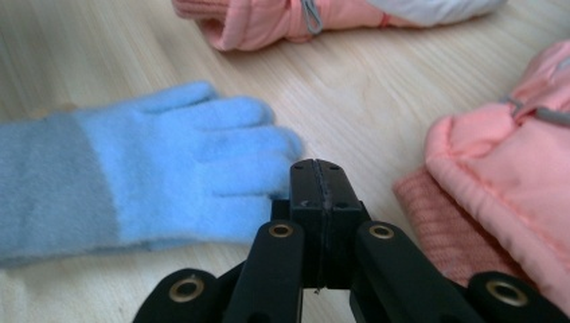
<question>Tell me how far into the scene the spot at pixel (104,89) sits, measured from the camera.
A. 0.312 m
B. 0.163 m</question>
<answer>B</answer>
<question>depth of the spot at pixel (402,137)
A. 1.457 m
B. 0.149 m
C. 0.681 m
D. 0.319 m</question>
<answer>B</answer>
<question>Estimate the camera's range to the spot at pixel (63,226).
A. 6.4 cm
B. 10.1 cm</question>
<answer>B</answer>
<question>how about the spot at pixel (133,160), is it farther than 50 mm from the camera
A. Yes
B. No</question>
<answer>A</answer>
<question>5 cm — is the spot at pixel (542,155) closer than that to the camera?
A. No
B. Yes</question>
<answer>A</answer>
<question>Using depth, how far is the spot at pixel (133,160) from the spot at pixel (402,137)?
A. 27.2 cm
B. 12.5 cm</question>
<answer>B</answer>
